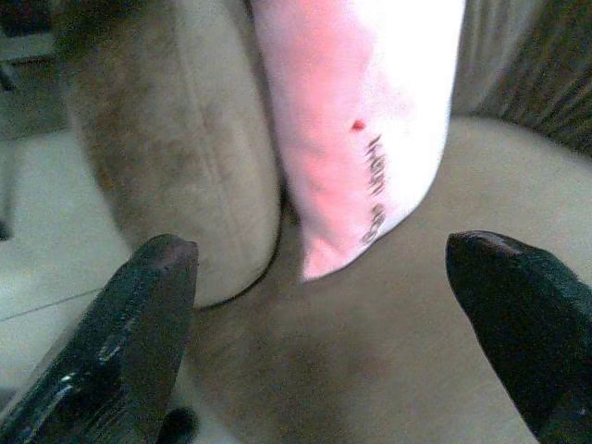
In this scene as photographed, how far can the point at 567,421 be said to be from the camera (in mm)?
66

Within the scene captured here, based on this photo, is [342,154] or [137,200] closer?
[137,200]

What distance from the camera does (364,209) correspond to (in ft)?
1.13

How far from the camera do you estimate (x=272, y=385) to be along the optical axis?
12.30 inches

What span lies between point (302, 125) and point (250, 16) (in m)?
0.09

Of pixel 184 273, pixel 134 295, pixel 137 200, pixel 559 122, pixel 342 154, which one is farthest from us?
pixel 559 122

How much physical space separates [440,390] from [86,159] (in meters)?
0.31

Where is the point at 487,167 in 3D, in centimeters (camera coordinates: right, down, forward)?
(23.9, -6.4, 46.4)

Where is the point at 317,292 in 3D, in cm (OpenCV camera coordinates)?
(2.0, 6.6, 34.0)

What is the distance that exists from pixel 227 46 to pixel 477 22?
380mm

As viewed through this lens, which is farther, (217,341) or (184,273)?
(217,341)

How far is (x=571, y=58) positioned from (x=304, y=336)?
50.8cm

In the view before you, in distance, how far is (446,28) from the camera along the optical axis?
307 millimetres

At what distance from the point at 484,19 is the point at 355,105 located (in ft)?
1.04

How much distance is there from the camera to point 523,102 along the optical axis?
0.56 metres

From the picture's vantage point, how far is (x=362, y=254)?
0.36m

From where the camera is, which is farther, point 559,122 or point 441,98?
point 559,122

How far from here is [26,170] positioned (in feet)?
2.84

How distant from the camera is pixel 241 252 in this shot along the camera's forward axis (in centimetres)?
30.3

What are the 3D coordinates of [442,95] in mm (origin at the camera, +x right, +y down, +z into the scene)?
(133, -112, 339)

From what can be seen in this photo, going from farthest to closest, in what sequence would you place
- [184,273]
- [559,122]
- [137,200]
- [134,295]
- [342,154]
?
[559,122], [342,154], [137,200], [184,273], [134,295]

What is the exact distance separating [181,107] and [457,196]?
319 millimetres

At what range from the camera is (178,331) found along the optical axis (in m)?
0.09
